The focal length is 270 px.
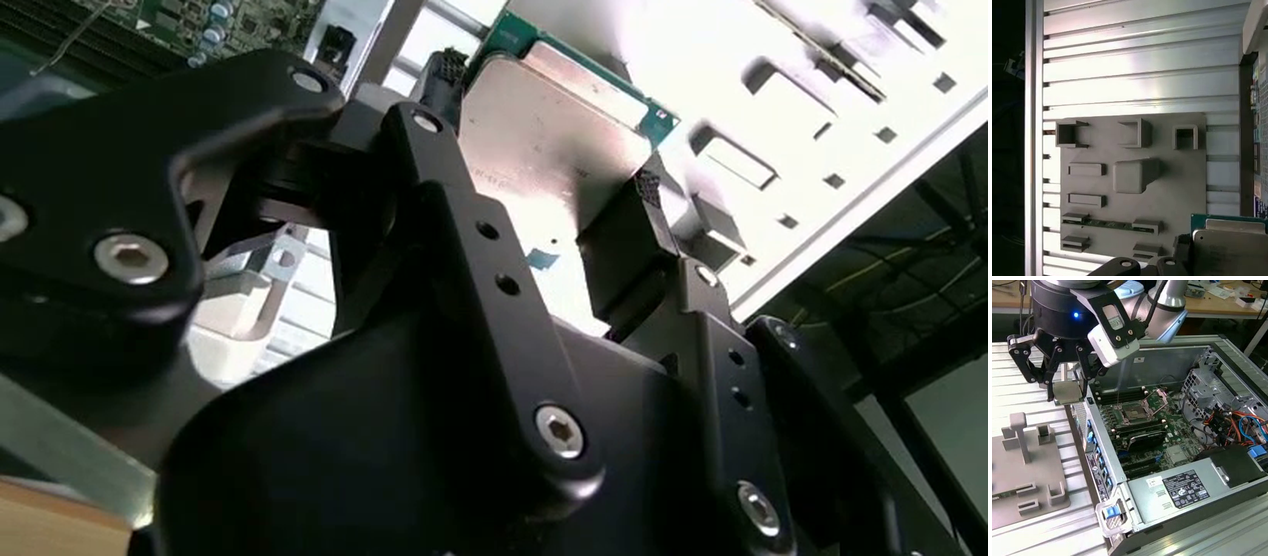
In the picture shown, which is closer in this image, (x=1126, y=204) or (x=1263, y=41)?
(x=1263, y=41)

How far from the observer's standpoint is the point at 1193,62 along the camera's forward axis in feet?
1.13

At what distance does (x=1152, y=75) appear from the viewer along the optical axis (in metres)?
0.36

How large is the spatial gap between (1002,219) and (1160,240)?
126.0 centimetres

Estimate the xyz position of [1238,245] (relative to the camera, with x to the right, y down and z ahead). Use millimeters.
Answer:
(58, 58, 149)

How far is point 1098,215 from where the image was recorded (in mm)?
358

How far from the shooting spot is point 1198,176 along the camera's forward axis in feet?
1.09

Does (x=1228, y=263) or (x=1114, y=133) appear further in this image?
(x=1114, y=133)

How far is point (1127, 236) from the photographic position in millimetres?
343

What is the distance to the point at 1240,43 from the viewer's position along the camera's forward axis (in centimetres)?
31.4

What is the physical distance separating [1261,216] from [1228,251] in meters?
0.14

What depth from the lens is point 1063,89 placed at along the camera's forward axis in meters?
0.39

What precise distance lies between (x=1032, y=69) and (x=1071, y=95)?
0.08 m

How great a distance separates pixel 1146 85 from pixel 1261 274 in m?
0.27

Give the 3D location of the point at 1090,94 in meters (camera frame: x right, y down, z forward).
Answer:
(-0.056, -0.062, 0.382)

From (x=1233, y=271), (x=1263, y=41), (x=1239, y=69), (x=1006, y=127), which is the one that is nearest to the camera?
(x=1233, y=271)

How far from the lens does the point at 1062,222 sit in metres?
0.35

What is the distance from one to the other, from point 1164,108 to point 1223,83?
75 mm

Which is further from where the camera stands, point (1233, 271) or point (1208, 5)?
point (1208, 5)

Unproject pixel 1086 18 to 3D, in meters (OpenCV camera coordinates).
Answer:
(-0.062, -0.171, 0.385)

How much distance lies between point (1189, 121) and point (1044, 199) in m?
0.24

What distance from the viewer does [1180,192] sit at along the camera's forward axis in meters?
0.34

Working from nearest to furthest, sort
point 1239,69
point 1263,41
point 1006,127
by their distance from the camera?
1. point 1263,41
2. point 1239,69
3. point 1006,127
